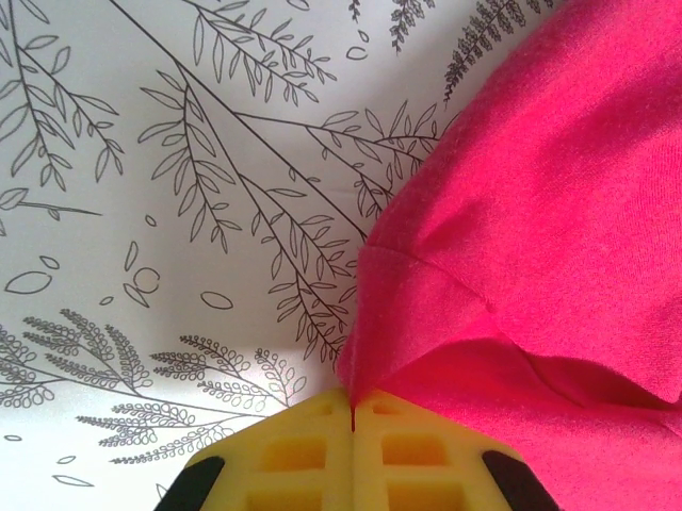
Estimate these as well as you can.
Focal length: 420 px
please estimate depth for point (x=573, y=26)

10.4 cm

Between point (x=643, y=29) and point (x=200, y=16), which is further from where the shot was taken?

point (x=643, y=29)

I'm wondering how far point (x=573, y=26) is from the red shirt seen at (x=555, y=214).

5.0 cm

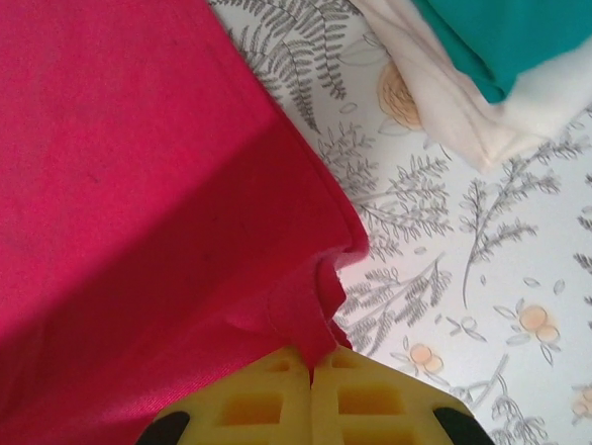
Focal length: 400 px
please estimate depth for point (x=197, y=158)

23.1 cm

Between the teal shirt seen at (x=514, y=12) and the red-pink shirt seen at (x=100, y=154), which is further from where the shot was taken?

the red-pink shirt

I'm wondering how far the red-pink shirt seen at (x=100, y=154) is from the teal shirt seen at (x=514, y=12).

23.2 cm

